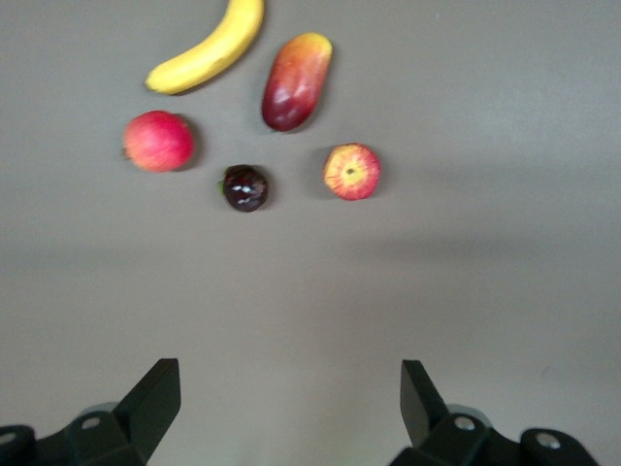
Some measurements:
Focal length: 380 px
**Question:** How much lateral travel brings the tool tip in line with the apple near (353, 172) (m)? Just the number. Use signs: + is right.
**Answer:** 0.057

**Question:** Measured only along the gripper's pointing direction, how far away from the fingertips is the apple near (353, 172) (m)? Just the number.
**Answer:** 0.291

**Question:** I'd like to know the vertical offset, gripper frame, from my fingers' line to the apple near (353, 172). [m] Just the number. Use signs: + is down.
**Answer:** -0.114

